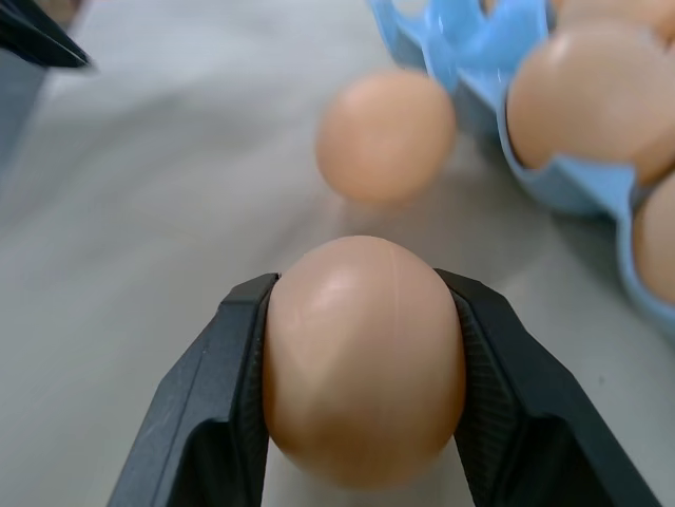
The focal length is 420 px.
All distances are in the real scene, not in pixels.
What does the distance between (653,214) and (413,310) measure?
0.06 m

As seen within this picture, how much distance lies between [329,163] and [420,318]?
6.9 cm

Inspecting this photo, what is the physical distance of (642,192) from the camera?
0.314ft

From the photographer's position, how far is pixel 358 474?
65 millimetres

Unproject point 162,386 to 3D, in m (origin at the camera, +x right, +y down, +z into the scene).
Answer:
(-0.025, 0.020, 0.062)

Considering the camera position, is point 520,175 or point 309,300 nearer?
point 309,300

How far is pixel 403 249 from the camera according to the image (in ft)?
0.26

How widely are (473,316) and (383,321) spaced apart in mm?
17

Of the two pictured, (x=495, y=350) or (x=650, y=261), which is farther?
(x=650, y=261)

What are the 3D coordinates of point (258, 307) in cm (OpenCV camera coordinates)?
(-1.3, 1.0, 7.6)

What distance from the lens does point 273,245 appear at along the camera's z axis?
135mm

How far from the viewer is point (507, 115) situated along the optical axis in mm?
113

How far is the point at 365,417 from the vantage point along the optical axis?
63 mm

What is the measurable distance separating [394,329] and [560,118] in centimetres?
7.2

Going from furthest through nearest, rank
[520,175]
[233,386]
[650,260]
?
[520,175] > [650,260] > [233,386]

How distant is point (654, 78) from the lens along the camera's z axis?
0.314ft

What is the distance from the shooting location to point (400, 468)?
6.5 cm

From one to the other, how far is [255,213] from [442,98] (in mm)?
70

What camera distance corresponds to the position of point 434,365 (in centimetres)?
6.6

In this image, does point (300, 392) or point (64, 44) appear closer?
point (300, 392)

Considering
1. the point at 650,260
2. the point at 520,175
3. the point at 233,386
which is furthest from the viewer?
the point at 520,175

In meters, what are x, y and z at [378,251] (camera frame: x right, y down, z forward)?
(0.008, 0.000, 0.076)

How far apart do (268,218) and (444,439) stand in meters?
0.10
